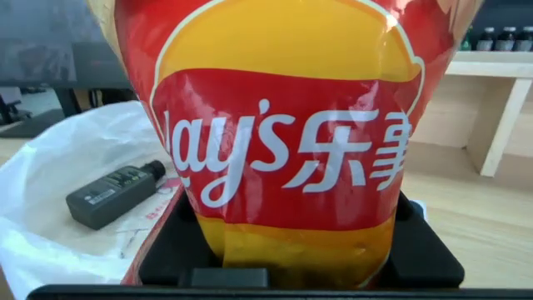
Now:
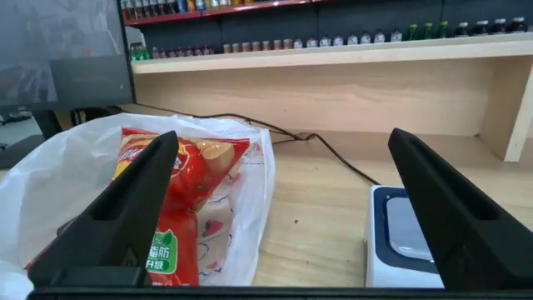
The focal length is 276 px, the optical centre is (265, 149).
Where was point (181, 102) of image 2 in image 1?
hidden
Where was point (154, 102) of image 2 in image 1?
hidden
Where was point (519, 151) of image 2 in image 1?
[495, 166]
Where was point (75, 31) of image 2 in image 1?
[95, 17]
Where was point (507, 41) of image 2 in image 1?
[493, 61]
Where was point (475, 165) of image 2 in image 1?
[452, 176]
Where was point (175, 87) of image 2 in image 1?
hidden
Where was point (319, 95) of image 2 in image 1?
hidden
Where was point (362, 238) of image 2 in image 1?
hidden
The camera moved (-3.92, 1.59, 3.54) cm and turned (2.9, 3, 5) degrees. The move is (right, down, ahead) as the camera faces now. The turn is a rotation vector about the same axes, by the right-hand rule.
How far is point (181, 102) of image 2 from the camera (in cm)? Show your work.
In image 1: hidden, so can't triangulate
Depth by eye ≈ 66.4 cm
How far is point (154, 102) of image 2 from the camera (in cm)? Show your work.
In image 1: hidden, so can't triangulate
Depth by eye ≈ 68.5 cm
